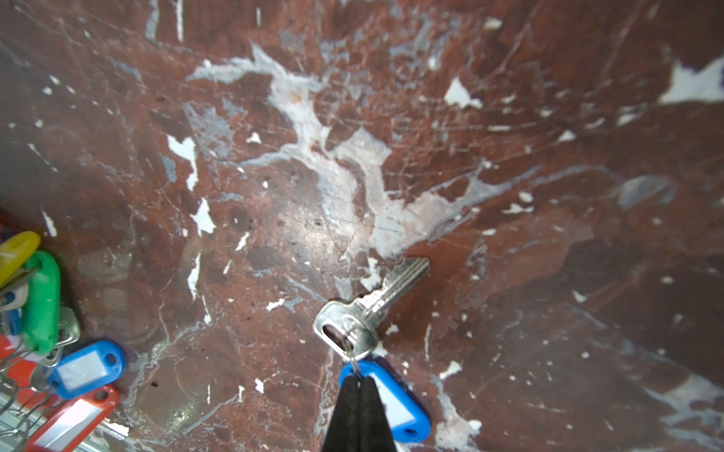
spatial distance the spot at x=518, y=179 to the key at x=372, y=313	2.5 inches
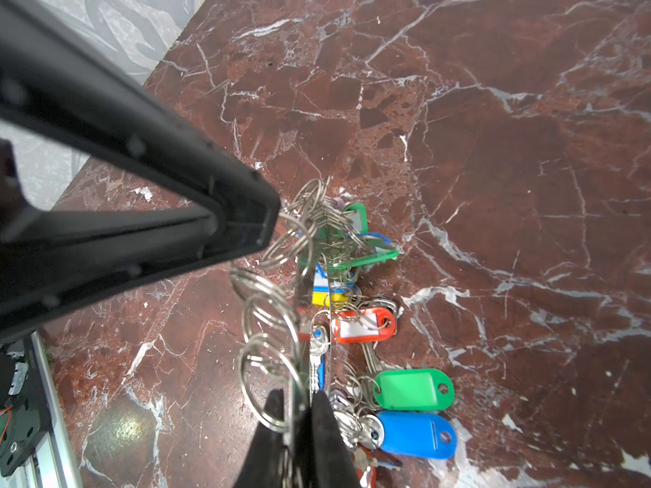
spatial distance the spot at x=369, y=166 to the spot at x=448, y=216	3.1 inches
